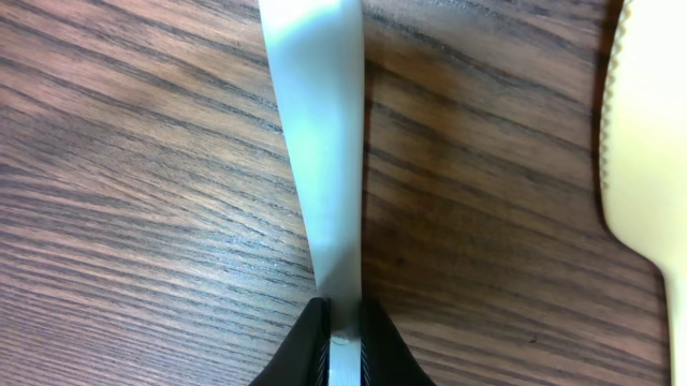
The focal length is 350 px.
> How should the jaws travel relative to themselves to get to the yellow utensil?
right by 2.6 inches, then up by 1.9 inches, then forward by 0.1 inches
